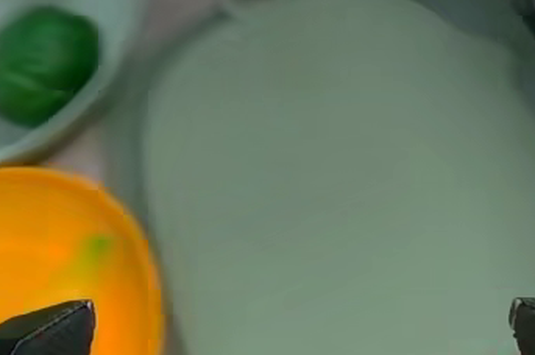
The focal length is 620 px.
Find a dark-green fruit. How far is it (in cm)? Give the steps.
Location: (41, 55)
Endpoints: (2, 26), (72, 96)
Span in pixels = sqrt((72 - 2)^2 + (96 - 26)^2) = 99 px
Real span ≈ 5.0 cm
Distance = focal length * real span / span in pixels = 620 * 5.0 / 99 = 31.3 cm
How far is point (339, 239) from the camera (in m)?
0.254
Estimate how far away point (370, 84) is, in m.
0.286
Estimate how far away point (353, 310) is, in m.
0.239
